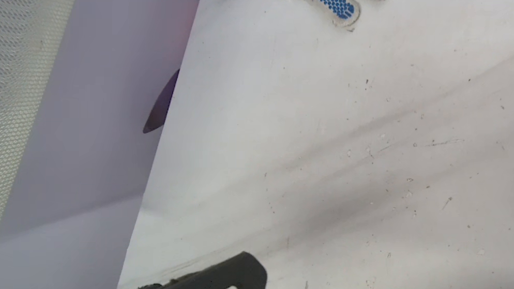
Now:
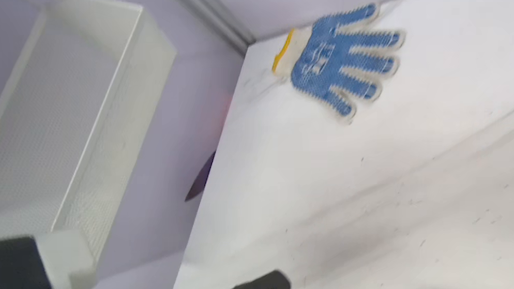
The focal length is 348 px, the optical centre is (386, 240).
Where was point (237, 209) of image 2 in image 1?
[205, 145]
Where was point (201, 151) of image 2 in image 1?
[163, 69]
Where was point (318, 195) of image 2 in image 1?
[307, 129]
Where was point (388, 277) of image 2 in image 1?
[398, 245]
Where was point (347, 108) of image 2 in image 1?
[348, 9]
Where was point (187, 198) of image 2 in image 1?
[147, 129]
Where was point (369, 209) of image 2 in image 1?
[376, 150]
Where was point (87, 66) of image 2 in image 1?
out of view
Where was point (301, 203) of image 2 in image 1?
[284, 139]
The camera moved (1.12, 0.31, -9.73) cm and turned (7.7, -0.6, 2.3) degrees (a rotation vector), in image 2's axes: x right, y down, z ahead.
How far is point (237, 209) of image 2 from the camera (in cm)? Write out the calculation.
Same point in image 1: (205, 145)
Lens distortion: small, but non-square pixels can throw off triangulation
Depth ≈ 50.5 cm
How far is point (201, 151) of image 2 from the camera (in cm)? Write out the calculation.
Same point in image 1: (163, 69)
Lens distortion: small, but non-square pixels can throw off triangulation
Depth ≈ 60.2 cm
